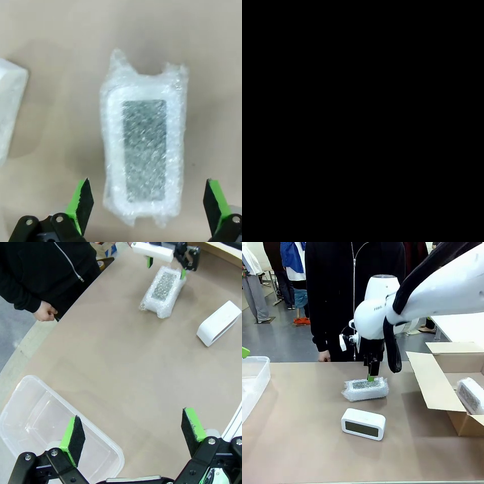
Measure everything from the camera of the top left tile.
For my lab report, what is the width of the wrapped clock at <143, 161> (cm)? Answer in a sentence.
The physical width of the wrapped clock at <143, 161> comes out to 7.9 cm.
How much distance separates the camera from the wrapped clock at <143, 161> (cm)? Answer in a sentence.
The photo places the wrapped clock at <143, 161> at a depth of 19.7 cm.
